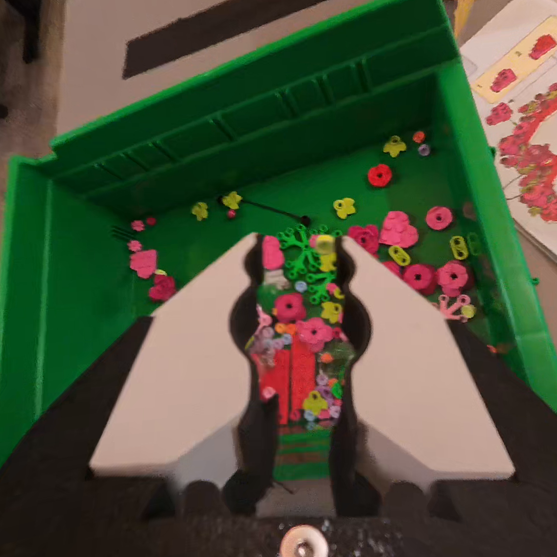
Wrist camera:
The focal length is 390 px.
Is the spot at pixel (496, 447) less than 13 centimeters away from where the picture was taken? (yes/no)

Yes

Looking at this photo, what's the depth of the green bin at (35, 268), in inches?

10.7

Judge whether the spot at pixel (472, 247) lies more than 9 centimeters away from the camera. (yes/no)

Yes

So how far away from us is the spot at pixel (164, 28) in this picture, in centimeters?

40.5

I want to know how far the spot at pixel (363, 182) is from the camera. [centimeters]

28.1

